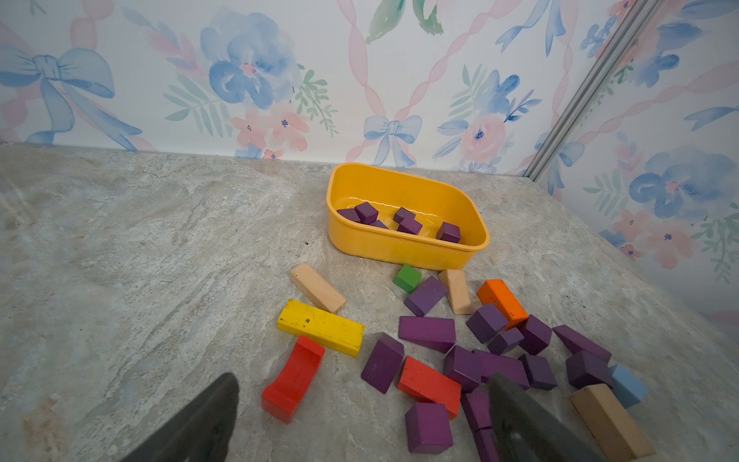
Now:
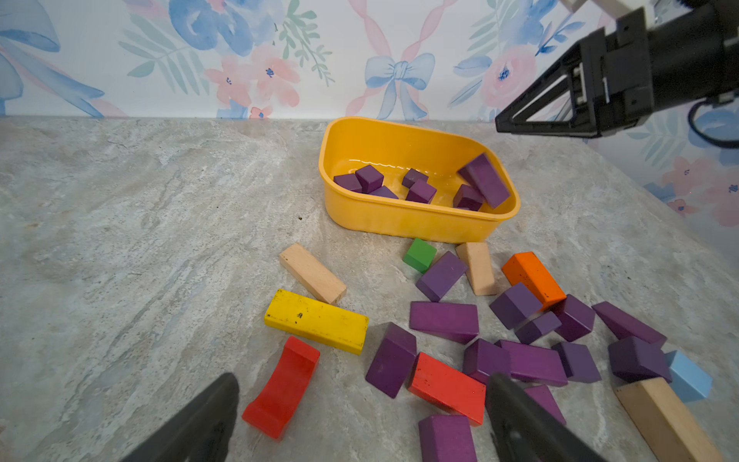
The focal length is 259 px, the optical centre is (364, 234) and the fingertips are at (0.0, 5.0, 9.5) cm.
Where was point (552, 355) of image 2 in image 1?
[517, 364]
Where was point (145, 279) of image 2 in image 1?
[175, 286]
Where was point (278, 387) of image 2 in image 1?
[289, 376]
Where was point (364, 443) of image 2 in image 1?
[359, 428]
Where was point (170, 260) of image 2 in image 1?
[196, 272]
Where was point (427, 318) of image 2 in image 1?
[413, 330]
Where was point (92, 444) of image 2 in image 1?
[131, 417]
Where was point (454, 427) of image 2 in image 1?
[434, 413]
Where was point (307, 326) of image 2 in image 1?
[313, 329]
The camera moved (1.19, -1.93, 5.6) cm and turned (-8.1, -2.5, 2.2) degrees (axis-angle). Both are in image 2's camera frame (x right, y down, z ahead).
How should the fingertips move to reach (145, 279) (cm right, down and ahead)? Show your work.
Match in image 1: (175, 286)
Lens distortion: small
Without the rotation = (175, 286) rotated by (8.1, 2.5, -2.2) degrees = (197, 254)
Shift in x = 197 - 145 = 52 px
Pixels from centre = 197 - 364 = -167 px
Depth = (focal length * move right - pixels from centre * move ahead) / shift = (259 * 1.19 - (-167) * 5.6) / 52 = (308.21 - (-935.2)) / 52 = 1243.41 / 52 = 23.9 cm
Right of the camera ≈ -20.3 cm
Down from the camera ≈ 3.9 cm
Offset = (right, down, depth) - fingertips = (-20.3, 3.9, 23.9) - (0.0, 5.0, 9.5) = (-20.3, -1.1, 14.4) cm
Between the fingers? no
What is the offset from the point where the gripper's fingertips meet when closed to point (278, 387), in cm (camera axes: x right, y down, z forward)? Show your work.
Match in image 1: (289, 376)
Lens distortion: small
Without the rotation = (289, 376) rotated by (8.1, 2.5, -2.2) degrees = (310, 333)
Shift in y = 333 - 387 = -54 px
Pixels from centre = 333 - 234 = 99 px
Depth = (focal length * move down - pixels from centre * move ahead) / shift = (259 * (-1.93) - 99 * 5.6) / (-54) = (-499.87 - 554.4) / (-54) = -1054.27 / (-54) = 19.5 cm
Right of the camera ≈ -6.4 cm
Down from the camera ≈ 10.8 cm
Offset = (right, down, depth) - fingertips = (-6.4, 10.8, 19.5) - (0.0, 5.0, 9.5) = (-6.4, 5.8, 10.0) cm
Between the fingers? no
